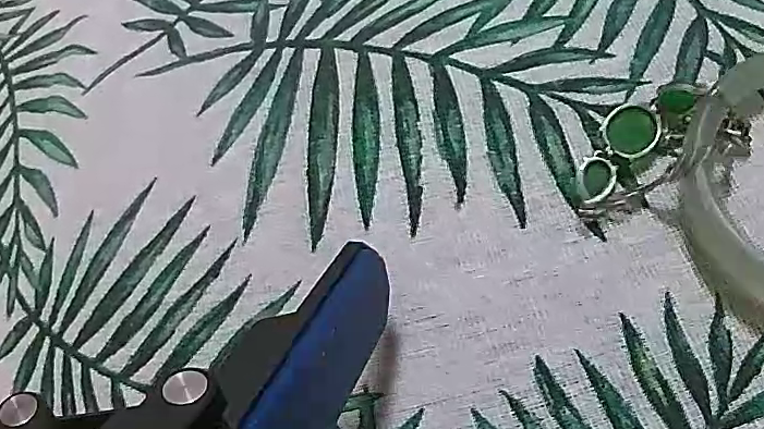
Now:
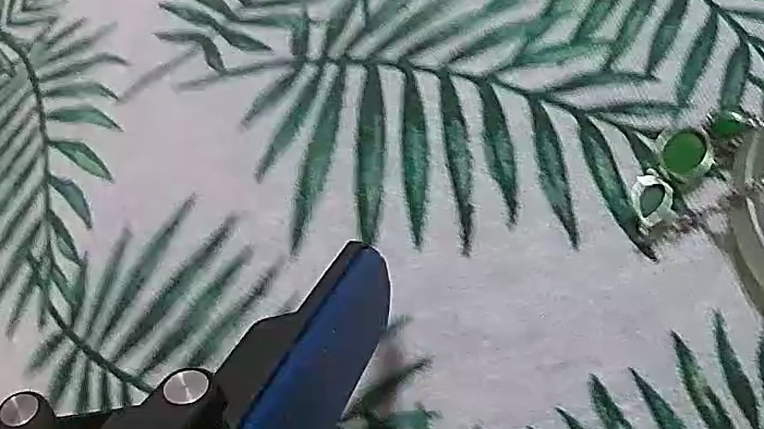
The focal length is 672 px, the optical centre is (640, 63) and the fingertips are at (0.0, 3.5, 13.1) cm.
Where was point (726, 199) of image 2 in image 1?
[675, 175]
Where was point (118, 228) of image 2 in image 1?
[82, 214]
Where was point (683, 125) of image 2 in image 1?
[635, 101]
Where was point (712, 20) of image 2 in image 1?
out of view
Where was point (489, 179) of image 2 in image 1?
[439, 158]
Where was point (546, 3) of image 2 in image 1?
out of view
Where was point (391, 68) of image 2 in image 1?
[346, 49]
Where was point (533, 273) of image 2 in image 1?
[480, 253]
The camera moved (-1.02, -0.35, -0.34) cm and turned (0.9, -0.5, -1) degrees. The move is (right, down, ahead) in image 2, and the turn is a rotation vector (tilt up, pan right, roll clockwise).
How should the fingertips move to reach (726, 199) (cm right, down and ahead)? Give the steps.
Same point in image 1: (675, 175)
Lens distortion: small
With the camera's turn undone = (675, 175) rotated by (-0.9, 0.5, 1) degrees = (679, 187)
Disparity in x = 679 - 726 = -47 px
Pixels from centre = 679 - 640 = 39 px
Depth = (focal length · move right - pixels from centre · move ahead) / disparity = (672 · (-1.02) - 39 · (-0.34)) / (-47) = (-685.44 - (-13.26)) / (-47) = -672.18 / (-47) = 14.3 cm
Right of the camera = (x - centre x) · depth / focal length = (726 - 640) · 14.3 / 672 = 1.8 cm
Down from the camera = (y - centre y) · depth / focal length = (199 - 63) · 14.3 / 672 = 2.9 cm
From the fingertips = (right, down, depth) - fingertips = (1.8, 2.9, 14.3) - (0.0, 3.5, 13.1) = (1.8, -0.6, 1.2) cm
Between the fingers? maybe
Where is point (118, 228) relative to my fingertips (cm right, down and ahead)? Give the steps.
Same point in image 1: (82, 214)
Lens distortion: too large to triangulate
Estimated depth ≈ 13.1 cm
Right of the camera ≈ -13.5 cm
Down from the camera ≈ 4.3 cm
From the fingertips = (right, down, depth) - fingertips = (-13.5, 4.3, 13.1) - (0.0, 3.5, 13.1) = (-13.5, 0.8, 0.0) cm
Between the fingers? no
